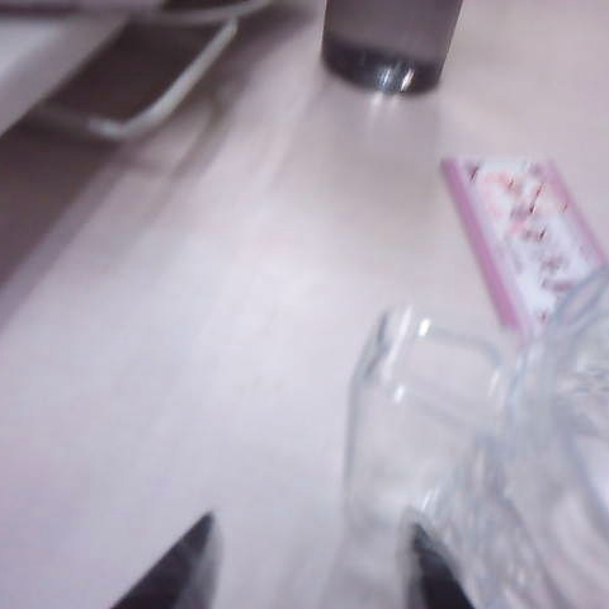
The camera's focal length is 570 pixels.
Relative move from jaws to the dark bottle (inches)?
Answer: To touch the dark bottle, the robot must shift its gripper 0.8 inches right, 2.1 inches up and 10.3 inches forward.
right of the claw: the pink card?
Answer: Yes.
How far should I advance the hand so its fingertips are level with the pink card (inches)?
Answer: The axial distance from the jaws to the pink card is 7.0 inches.
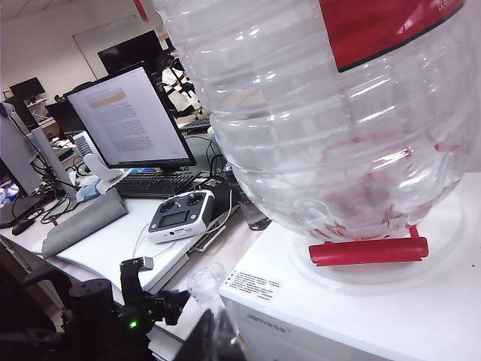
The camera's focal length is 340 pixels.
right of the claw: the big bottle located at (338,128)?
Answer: Yes.
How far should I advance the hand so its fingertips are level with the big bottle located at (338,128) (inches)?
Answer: The axial distance from the jaws to the big bottle located at (338,128) is 6.7 inches.
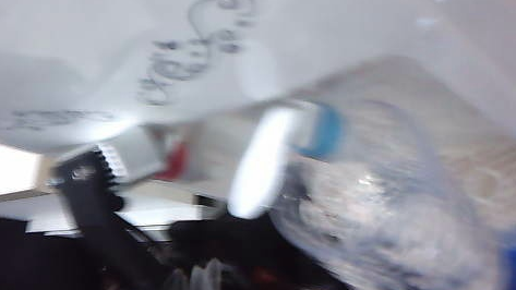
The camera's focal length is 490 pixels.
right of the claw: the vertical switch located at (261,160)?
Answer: Yes.
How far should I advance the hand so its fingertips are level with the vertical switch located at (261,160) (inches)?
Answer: The axial distance from the jaws to the vertical switch located at (261,160) is 3.7 inches.
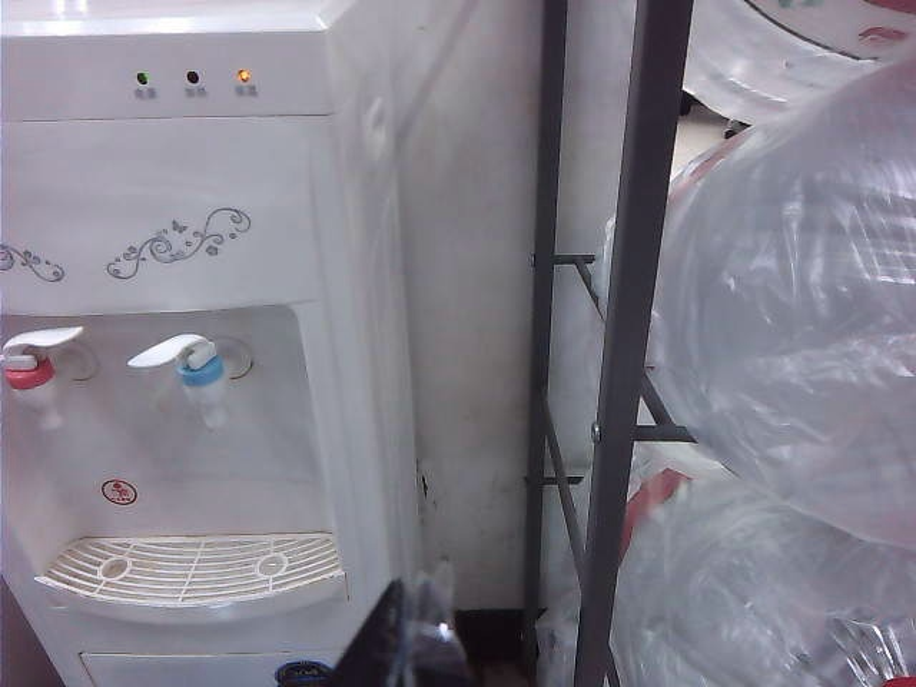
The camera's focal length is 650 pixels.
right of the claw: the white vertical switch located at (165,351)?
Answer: No.
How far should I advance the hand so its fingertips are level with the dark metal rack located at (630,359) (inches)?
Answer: The axial distance from the jaws to the dark metal rack located at (630,359) is 9.2 inches.
